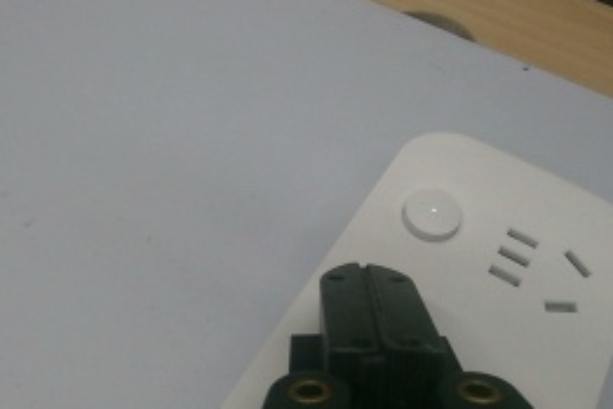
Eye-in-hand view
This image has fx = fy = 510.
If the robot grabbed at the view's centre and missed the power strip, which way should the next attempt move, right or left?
Right
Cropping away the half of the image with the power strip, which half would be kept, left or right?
Left
